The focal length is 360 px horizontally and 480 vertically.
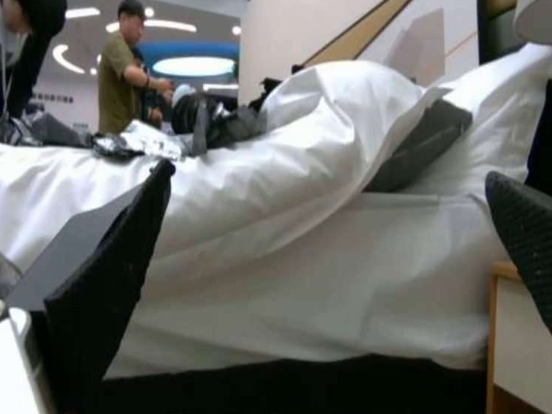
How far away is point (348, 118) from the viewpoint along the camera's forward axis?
60.9 cm

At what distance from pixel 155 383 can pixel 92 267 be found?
0.482 meters

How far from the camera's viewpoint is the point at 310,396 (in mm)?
591

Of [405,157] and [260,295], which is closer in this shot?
[260,295]

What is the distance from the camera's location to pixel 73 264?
0.083 metres

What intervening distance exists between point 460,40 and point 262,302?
0.875m

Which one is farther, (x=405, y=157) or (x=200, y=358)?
(x=405, y=157)

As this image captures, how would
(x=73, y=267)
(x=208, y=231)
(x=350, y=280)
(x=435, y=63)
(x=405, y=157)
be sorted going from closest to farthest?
(x=73, y=267)
(x=208, y=231)
(x=350, y=280)
(x=405, y=157)
(x=435, y=63)

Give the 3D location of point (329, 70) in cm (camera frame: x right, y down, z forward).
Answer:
(10.5, -20.0, 70.0)

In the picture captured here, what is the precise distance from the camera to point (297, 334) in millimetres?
550

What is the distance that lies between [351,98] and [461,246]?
286 mm

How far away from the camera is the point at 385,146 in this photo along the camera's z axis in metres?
0.616

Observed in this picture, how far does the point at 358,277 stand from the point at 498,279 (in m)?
0.267

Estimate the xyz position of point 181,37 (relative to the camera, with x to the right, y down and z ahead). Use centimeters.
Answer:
(-118.3, -159.1, 456.3)

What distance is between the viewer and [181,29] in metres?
4.560

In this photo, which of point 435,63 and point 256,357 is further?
point 435,63

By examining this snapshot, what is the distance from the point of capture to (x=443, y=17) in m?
1.089

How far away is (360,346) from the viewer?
0.580m

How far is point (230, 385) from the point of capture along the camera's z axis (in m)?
0.550

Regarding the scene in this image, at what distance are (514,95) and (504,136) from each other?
0.258 ft

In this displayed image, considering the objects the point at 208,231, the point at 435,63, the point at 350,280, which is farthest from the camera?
the point at 435,63

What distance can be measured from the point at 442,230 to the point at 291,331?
12.32 inches

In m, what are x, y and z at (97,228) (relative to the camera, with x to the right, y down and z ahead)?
(-0.044, 0.004, 0.093)
